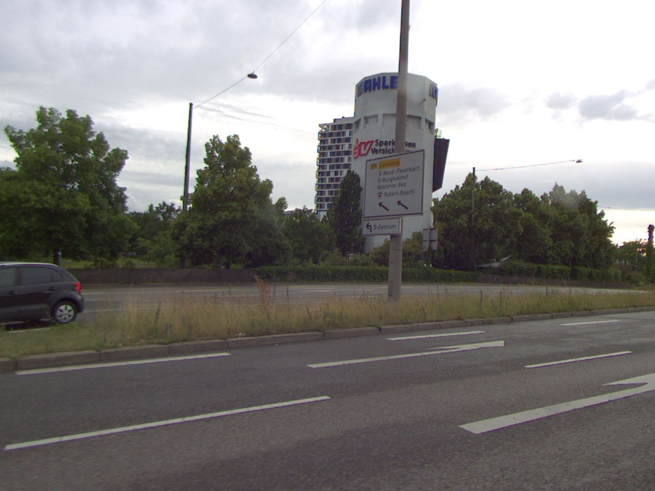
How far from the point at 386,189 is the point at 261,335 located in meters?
6.72

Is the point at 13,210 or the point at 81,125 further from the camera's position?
the point at 81,125

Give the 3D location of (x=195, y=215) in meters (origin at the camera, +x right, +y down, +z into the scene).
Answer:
(-8.29, -1.82, 30.96)

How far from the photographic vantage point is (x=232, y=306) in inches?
423

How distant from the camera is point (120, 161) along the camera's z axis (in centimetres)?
3137

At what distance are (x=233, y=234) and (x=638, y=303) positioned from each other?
22.4 meters

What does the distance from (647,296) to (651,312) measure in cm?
614

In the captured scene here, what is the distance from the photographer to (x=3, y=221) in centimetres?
2607

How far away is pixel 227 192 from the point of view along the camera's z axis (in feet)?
107

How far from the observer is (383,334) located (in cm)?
993

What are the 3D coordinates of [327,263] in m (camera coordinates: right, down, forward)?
(-0.02, 1.27, 35.71)

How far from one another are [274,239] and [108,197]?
1075cm

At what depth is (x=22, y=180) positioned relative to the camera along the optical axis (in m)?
25.4

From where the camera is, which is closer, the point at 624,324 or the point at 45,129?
the point at 624,324

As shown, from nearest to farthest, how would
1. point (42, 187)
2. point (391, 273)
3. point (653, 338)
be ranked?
point (653, 338) → point (42, 187) → point (391, 273)

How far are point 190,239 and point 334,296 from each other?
2052 centimetres

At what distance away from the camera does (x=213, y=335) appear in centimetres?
896

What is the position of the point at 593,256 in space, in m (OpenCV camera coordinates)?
(38.65, 1.59, 69.41)

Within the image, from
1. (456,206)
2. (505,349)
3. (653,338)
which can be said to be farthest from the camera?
(456,206)

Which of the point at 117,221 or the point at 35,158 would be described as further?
the point at 117,221

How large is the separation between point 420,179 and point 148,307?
25.6ft

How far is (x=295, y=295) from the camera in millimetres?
11840

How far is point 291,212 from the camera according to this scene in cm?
7688
